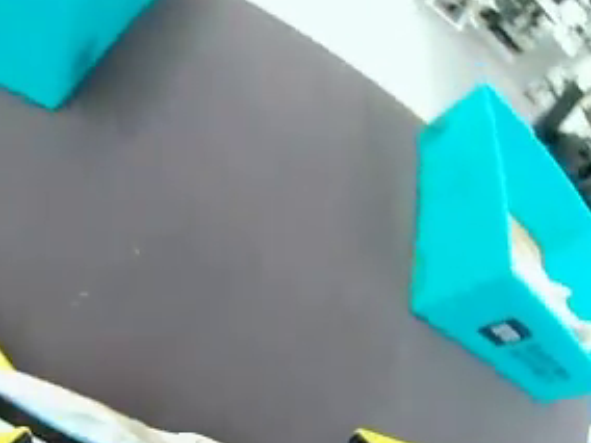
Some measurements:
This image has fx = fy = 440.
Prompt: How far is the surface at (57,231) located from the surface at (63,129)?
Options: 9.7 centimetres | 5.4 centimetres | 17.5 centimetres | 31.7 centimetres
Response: 9.7 centimetres

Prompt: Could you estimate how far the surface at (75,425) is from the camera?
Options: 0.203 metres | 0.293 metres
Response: 0.203 metres

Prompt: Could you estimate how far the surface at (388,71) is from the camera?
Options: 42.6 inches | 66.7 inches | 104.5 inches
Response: 104.5 inches

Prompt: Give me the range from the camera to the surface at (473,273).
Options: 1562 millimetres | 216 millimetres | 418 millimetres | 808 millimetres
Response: 418 millimetres

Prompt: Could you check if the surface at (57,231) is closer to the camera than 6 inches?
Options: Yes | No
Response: No

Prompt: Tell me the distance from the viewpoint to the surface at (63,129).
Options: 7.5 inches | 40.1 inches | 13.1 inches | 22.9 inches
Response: 13.1 inches

